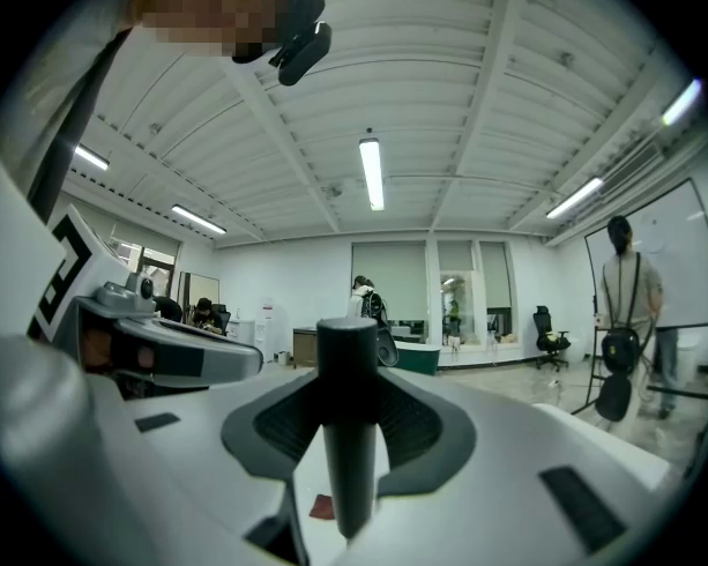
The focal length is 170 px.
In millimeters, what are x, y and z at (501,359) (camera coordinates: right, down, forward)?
(2779, 1451, 2547)

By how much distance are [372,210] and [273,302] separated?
2.712m

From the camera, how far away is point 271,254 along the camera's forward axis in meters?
3.755

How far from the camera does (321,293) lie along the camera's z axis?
342.0 cm

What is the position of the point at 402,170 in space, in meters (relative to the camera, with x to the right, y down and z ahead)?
(0.629, -1.459, 1.981)

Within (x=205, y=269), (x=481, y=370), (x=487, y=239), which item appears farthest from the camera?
(x=205, y=269)

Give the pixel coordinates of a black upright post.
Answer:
[349,422]

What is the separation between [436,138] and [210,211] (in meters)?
3.672

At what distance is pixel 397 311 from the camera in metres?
3.251

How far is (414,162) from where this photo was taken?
5.984 feet

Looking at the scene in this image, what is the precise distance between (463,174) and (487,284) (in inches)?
86.17

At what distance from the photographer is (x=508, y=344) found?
257.0 cm

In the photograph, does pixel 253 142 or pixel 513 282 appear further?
pixel 513 282

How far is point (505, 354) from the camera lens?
255.3 cm

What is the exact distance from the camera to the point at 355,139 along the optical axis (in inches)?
60.85

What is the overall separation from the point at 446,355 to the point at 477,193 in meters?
2.746

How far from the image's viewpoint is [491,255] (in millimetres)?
3025

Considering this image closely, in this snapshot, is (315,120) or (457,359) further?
(457,359)
